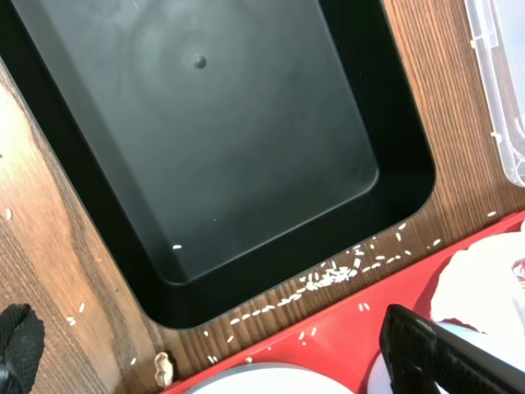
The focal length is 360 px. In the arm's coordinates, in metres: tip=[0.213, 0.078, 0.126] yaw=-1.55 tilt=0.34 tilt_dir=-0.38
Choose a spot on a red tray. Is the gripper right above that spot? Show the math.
Red tray: pixel (338, 351)
Where the gripper would land: (180, 220)
Gap right in the picture ≈ 0.118 m
Gap up in the picture ≈ -0.101 m
Picture right, in the arm's axes = (cos(yaw), sin(yaw)) = (cos(-1.55), sin(-1.55)) = (0.021, -1.000)
Picture up, in the arm's axes = (-sin(yaw), cos(yaw)) = (1.000, 0.021)
Move = gap right * picture right + gap up * picture up = 0.118 * (0.021, -1.000) + (-0.101) * (1.000, 0.021) = (-0.099, -0.120) m
Goal = tip + move = (0.213, 0.078) + (-0.099, -0.120) = (0.114, -0.042) m
Distance to move = sqrt((-0.099)^2 + (-0.120)^2) = 0.156 m
Lined up (within 0.02 m)? 0.156 >= 0.02, so no
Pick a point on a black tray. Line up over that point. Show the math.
Black tray: pixel (224, 111)
Where the gripper would land: (180, 220)
Gap right in the picture ≈ 0.028 m
Gap up in the picture ≈ 0.069 m
Picture right, in the arm's axes = (cos(yaw), sin(yaw)) = (cos(-1.55), sin(-1.55)) = (0.021, -1.000)
Picture up, in the arm's axes = (-sin(yaw), cos(yaw)) = (1.000, 0.021)
Move = gap right * picture right + gap up * picture up = 0.028 * (0.021, -1.000) + 0.069 * (1.000, 0.021) = (0.070, -0.027) m
Goal = tip + move = (0.213, 0.078) + (0.070, -0.027) = (0.283, 0.051) m
Distance to move = sqrt(0.070^2 + (-0.027)^2) = 0.075 m
Already lined up (within 0.02 m)? 0.075 >= 0.02, so no
